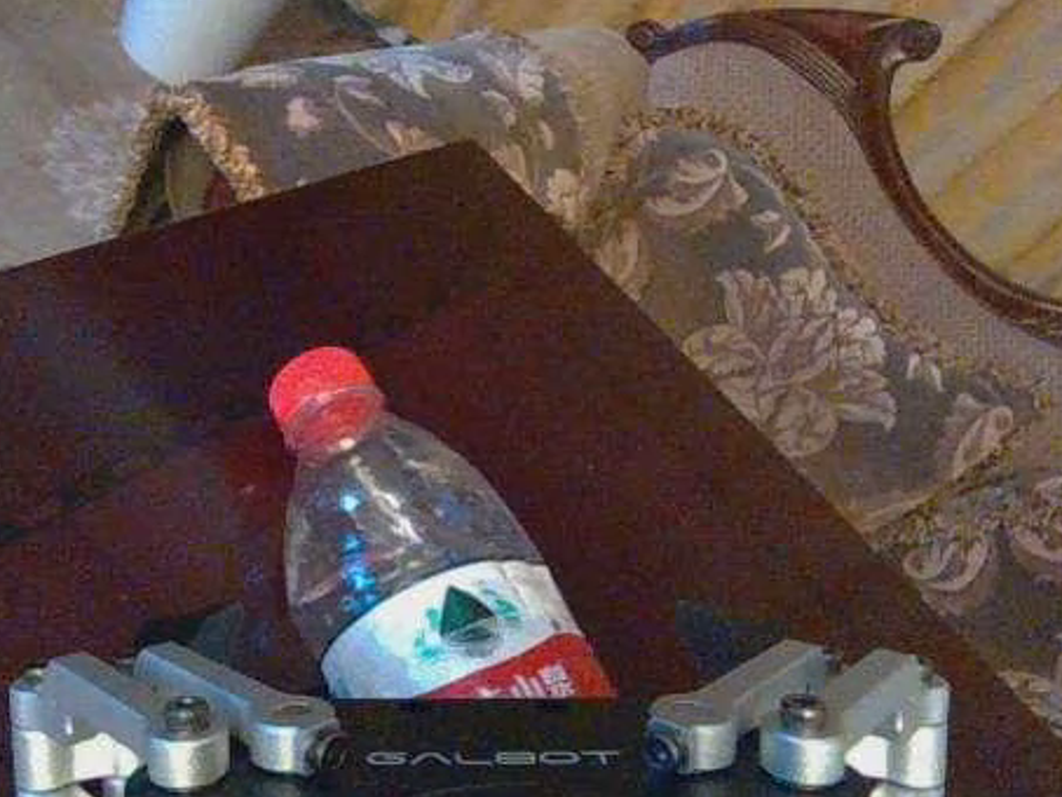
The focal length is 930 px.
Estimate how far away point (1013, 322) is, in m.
1.406
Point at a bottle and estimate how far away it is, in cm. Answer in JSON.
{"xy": [425, 594], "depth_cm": 22.1}
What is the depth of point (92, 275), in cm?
29.9
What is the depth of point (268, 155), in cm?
81.9
